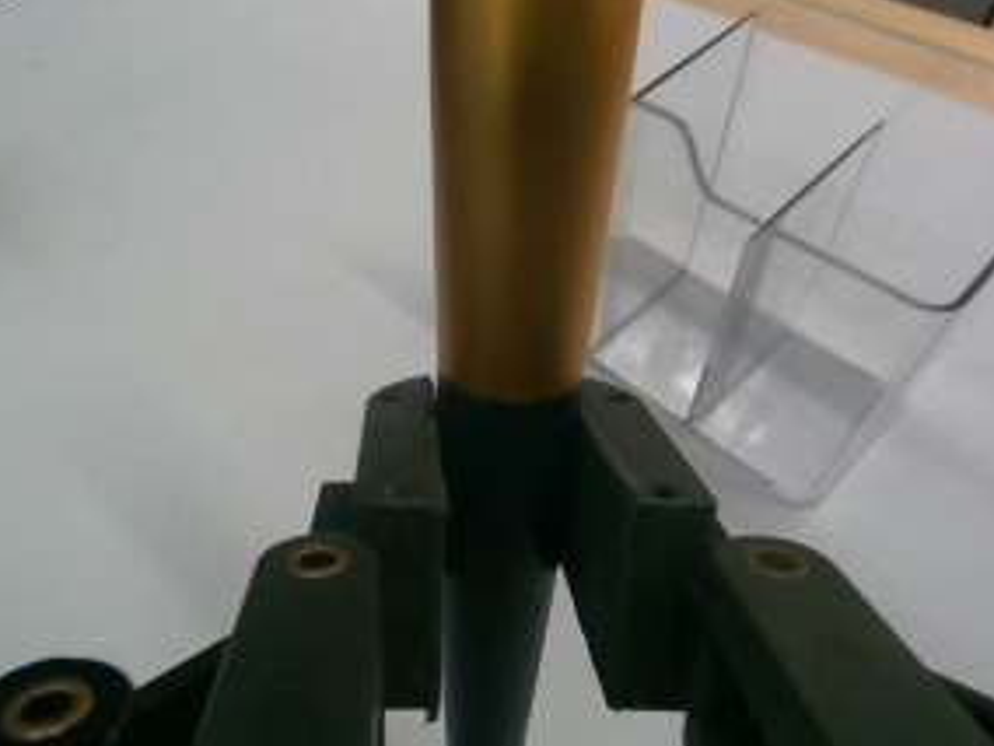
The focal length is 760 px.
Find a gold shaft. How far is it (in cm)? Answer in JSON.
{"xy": [533, 47], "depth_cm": 6.5}
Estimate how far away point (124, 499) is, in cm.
24.5
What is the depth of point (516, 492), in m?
0.091
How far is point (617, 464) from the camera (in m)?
0.081
